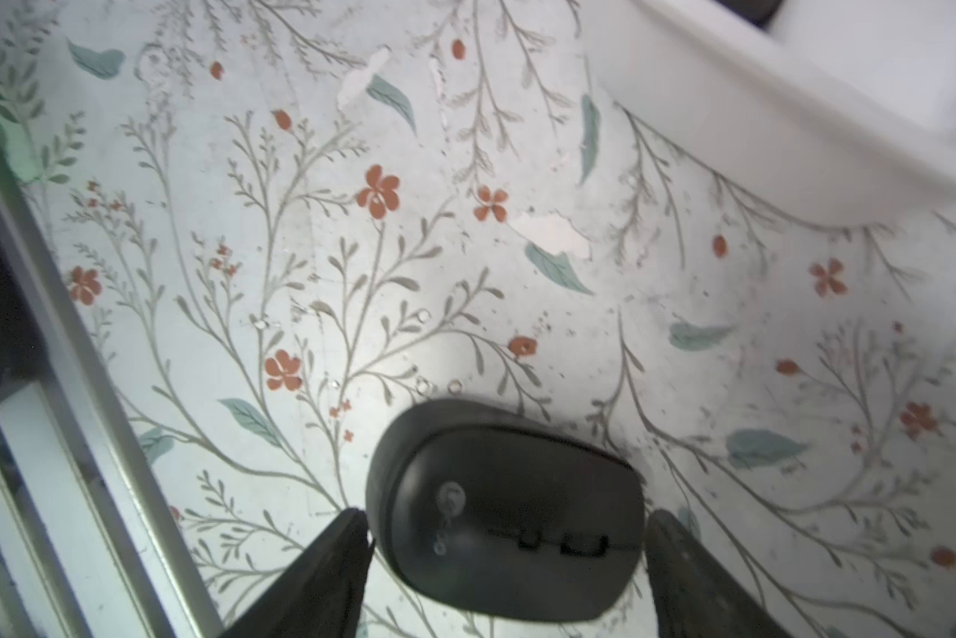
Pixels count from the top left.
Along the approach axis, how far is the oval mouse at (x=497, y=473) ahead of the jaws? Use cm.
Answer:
2.4 cm
